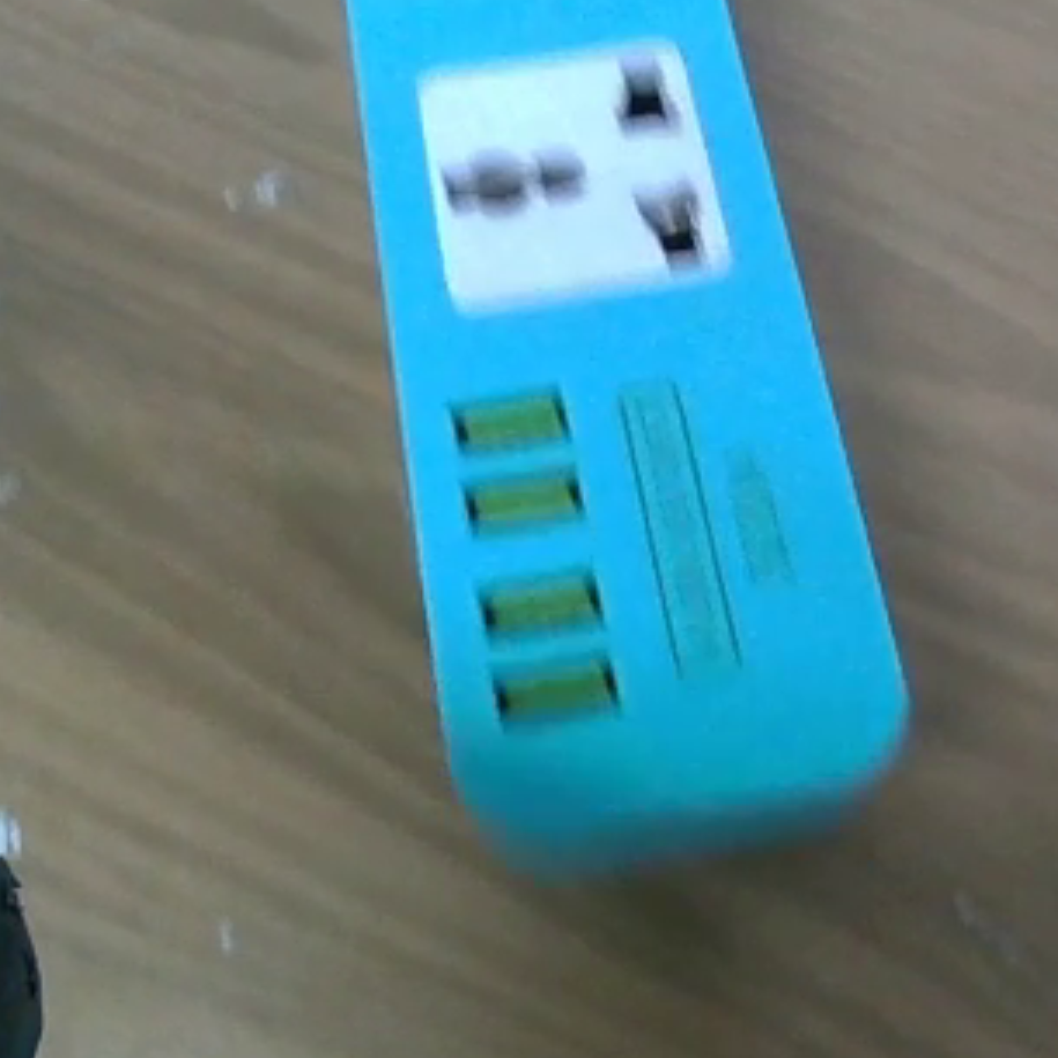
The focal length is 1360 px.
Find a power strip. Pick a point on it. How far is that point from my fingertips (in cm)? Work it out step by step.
Where the fingertips would meet: at (657, 944), depth ≈ 9.6 cm
Power strip: at (664, 653), depth ≈ 14.3 cm
Ahead = object depth - fingertip depth = 14.3 - 9.6 = 4.7 cm
Right of the fingertips ≈ 0.1 cm
Down from the fingertips ≈ -1.4 cm
Straight-line distance = √(ahead² + right² + down²) = √(4.7² + 0.1² + (-1.4)²) = 4.9 cm
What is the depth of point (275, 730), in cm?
16.9
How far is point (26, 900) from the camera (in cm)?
16.1
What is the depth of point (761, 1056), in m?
0.157
